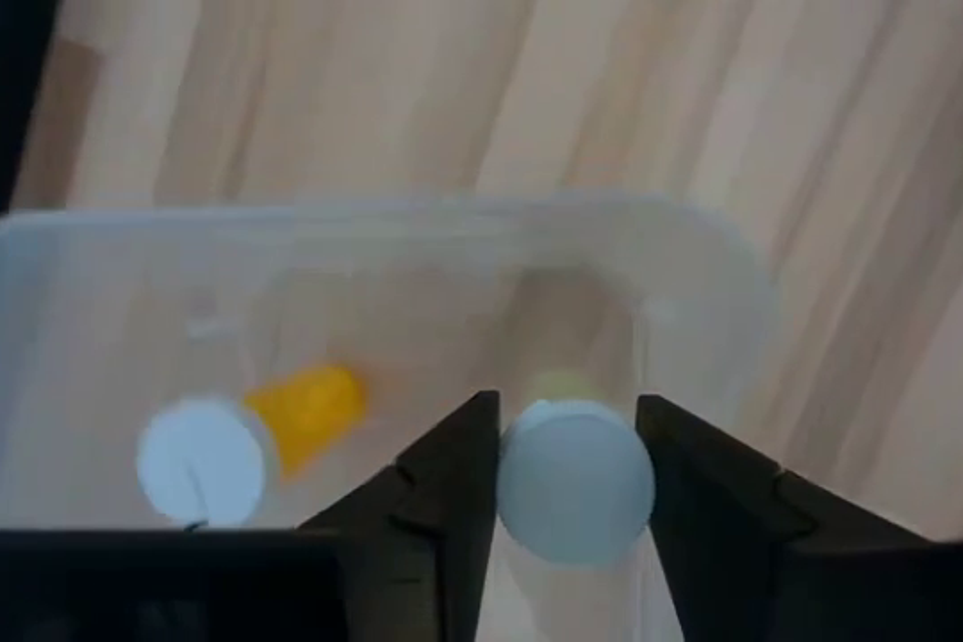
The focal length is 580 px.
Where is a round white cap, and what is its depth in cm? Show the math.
Location: (198, 448)
Edge pixels: (138, 461), (263, 461)
Size in pixels = 263 - 138 = 125 px
Real size ≈ 2.4 cm
Depth = focal length * real size / size in pixels = 580 * 2.4 / 125 = 11.1 cm
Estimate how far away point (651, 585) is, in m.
0.178
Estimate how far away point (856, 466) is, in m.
0.172
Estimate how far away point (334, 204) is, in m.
0.169
